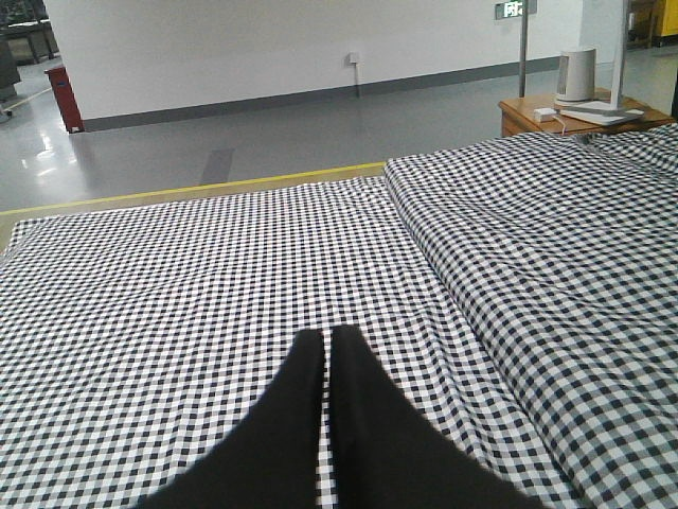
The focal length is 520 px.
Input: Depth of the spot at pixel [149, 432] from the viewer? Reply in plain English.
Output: The photo places the spot at pixel [149, 432] at a depth of 0.72 m.
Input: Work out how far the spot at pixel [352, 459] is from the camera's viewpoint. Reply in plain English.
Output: The estimated depth of the spot at pixel [352, 459] from the camera is 0.07 m.
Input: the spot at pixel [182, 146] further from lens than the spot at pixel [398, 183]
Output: yes
